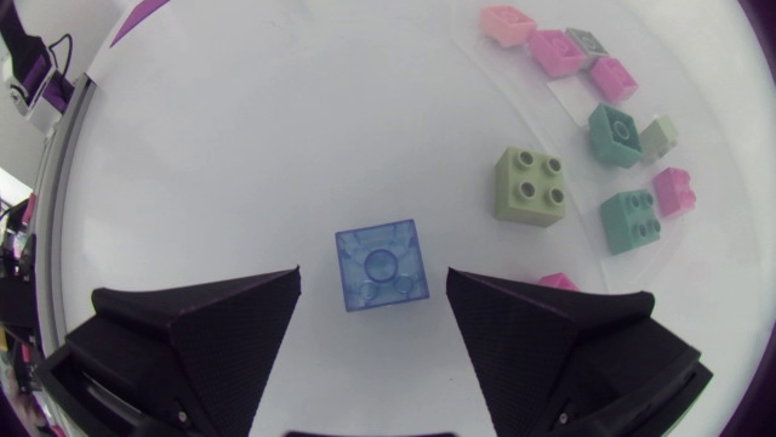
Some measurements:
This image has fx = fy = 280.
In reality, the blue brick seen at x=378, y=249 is 3.1 cm wide.
